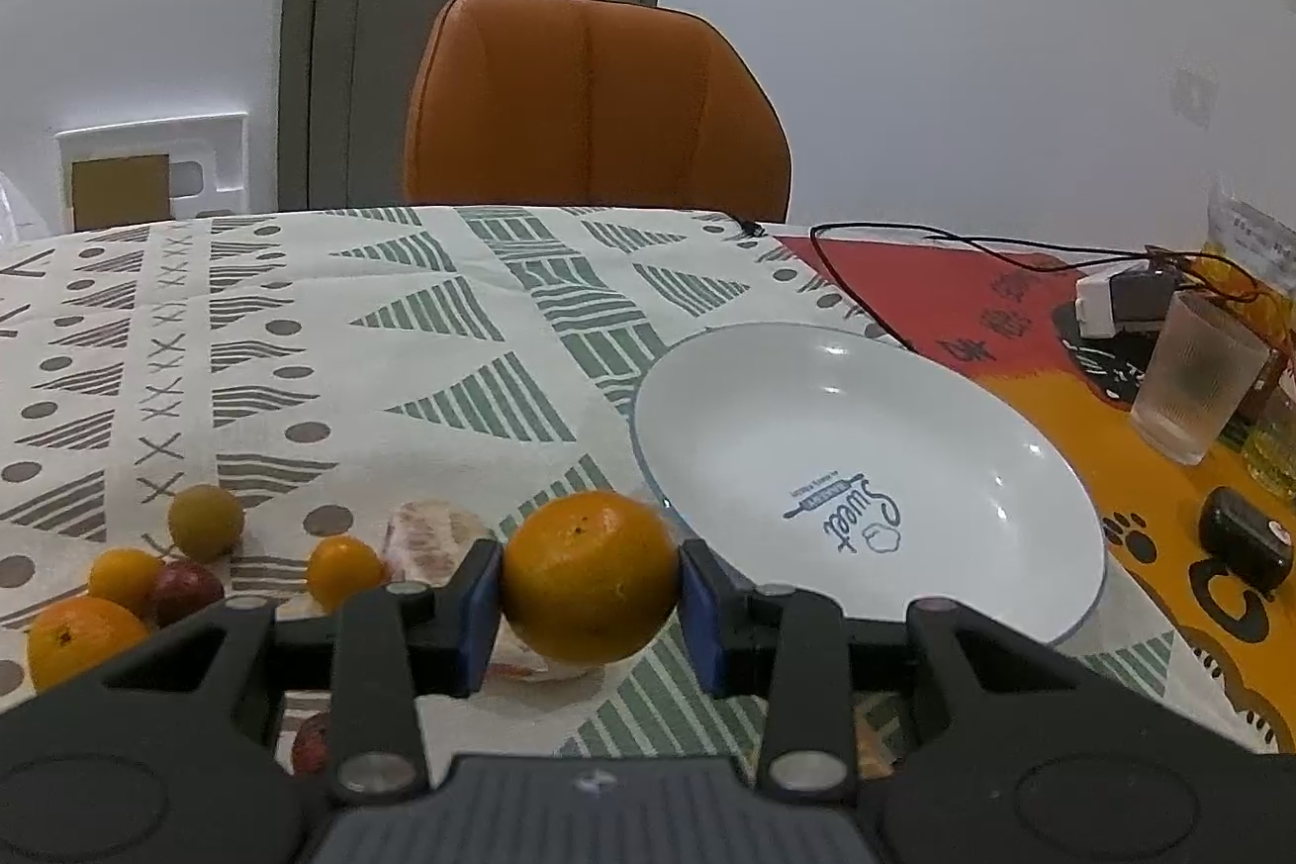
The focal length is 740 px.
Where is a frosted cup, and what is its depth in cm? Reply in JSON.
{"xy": [1203, 366], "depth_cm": 36.1}
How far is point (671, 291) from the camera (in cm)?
45.8
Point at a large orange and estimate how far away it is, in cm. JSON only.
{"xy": [593, 562], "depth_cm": 13.3}
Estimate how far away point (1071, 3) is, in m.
0.699
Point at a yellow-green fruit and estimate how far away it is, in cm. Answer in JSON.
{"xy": [203, 518], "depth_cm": 22.1}
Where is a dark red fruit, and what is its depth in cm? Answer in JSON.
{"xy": [186, 585], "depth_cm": 19.3}
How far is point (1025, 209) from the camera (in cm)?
84.5
